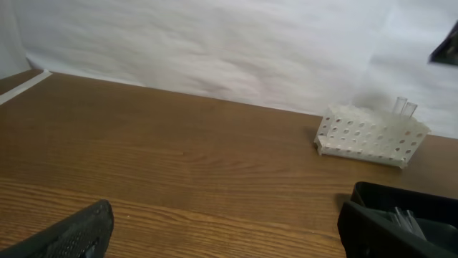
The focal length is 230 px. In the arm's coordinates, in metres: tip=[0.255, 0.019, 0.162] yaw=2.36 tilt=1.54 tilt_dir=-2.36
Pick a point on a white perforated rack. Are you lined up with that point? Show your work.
White perforated rack: pixel (365, 135)
Where the gripper would land, going straight down: below the picture
Error right in the picture ~ 0.273 m
Error up in the picture ~ 0.337 m
Picture right, in the arm's axes = (cos(yaw), sin(yaw)) = (cos(2.36), sin(2.36)) = (-0.710, 0.704)
Picture up, in the arm's axes = (-sin(yaw), cos(yaw)) = (-0.704, -0.710)
Move = error right * picture right + error up * picture up = 0.273 * (-0.710, 0.704) + 0.337 * (-0.704, -0.710) = (-0.431, -0.047) m
New position = tip + move = (0.255, 0.019) + (-0.431, -0.047) = (-0.176, -0.028) m
Length of the move = sqrt((-0.431)**2 + (-0.047)**2) = 0.434 m
Lined up (within 0.02 m)? 0.434 >= 0.02, so no
